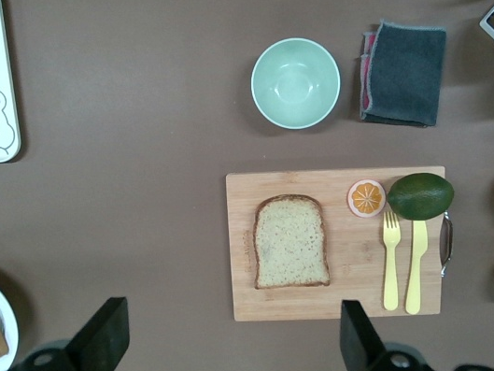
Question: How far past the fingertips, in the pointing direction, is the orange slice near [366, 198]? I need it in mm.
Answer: About 378 millimeters

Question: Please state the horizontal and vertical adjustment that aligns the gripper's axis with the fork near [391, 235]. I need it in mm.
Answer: 210 millimeters right, 73 millimeters down

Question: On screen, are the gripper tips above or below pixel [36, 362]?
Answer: Above

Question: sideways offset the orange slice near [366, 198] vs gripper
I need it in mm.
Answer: 171 millimeters right

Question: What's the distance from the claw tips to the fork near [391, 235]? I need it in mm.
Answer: About 434 millimeters

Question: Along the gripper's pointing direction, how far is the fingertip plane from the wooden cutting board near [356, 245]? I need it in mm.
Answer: About 384 millimeters

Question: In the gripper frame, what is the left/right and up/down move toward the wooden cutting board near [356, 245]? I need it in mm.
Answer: 160 millimeters right, 91 millimeters down

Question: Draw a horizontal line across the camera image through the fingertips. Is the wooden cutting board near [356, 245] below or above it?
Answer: Above

